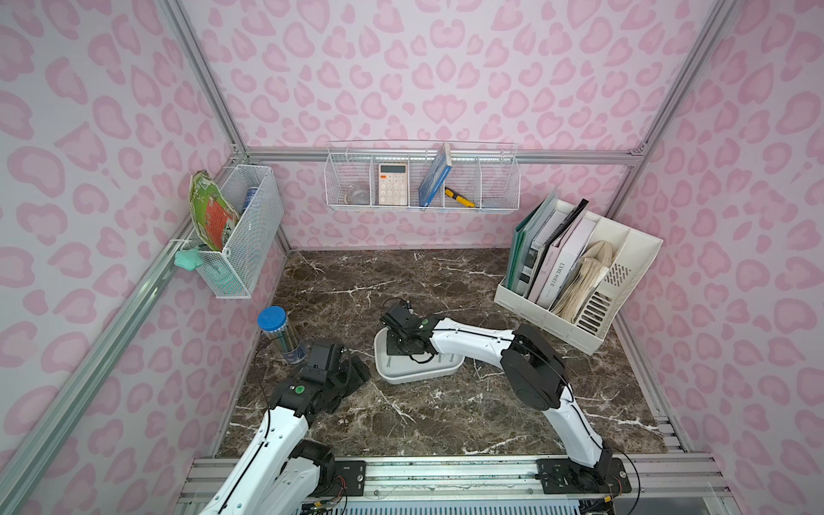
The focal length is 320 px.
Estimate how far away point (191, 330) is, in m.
0.785
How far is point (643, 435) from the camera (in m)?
0.811
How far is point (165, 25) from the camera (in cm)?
69.8
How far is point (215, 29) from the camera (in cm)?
74.8
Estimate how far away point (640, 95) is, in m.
0.863
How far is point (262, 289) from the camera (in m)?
1.118
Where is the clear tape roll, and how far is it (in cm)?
(354, 196), 95.7 cm
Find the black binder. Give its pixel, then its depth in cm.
(580, 206), 90.0 cm
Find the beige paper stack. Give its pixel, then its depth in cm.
(595, 264), 87.7 cm
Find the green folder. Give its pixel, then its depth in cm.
(523, 230), 82.7 cm
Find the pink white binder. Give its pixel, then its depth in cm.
(561, 256), 87.1 cm
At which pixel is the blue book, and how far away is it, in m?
(438, 173), 0.894 m
